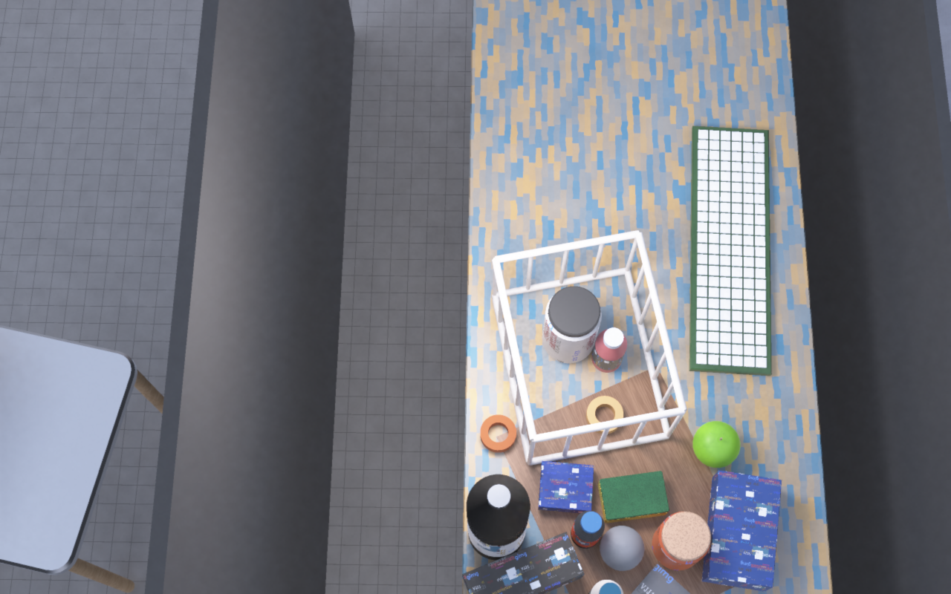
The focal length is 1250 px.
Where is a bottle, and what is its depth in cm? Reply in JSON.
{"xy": [497, 516], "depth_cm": 165.8}
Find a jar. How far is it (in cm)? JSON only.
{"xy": [571, 324], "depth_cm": 187.8}
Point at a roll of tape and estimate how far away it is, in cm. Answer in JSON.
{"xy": [604, 403], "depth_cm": 197.0}
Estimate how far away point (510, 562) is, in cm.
185.5
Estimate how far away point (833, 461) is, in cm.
240.3
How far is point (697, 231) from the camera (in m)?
2.072
